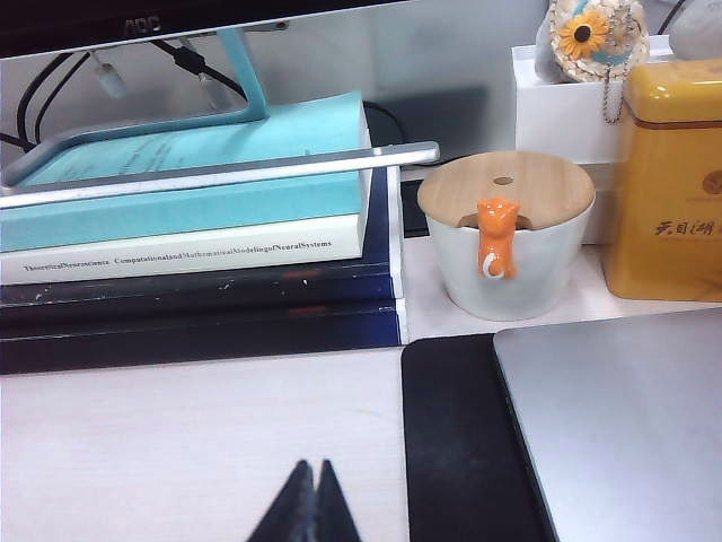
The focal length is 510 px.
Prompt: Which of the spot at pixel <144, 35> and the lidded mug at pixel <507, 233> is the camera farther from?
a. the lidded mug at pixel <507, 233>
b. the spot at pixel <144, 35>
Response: b.

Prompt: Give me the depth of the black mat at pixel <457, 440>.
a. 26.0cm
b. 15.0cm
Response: a.

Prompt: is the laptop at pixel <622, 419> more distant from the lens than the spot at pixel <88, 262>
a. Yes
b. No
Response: b.

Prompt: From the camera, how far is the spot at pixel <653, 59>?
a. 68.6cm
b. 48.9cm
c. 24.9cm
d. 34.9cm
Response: d.

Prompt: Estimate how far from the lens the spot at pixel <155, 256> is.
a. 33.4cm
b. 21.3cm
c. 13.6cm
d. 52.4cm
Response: a.

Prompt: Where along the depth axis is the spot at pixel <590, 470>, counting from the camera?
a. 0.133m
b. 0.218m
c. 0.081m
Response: b.

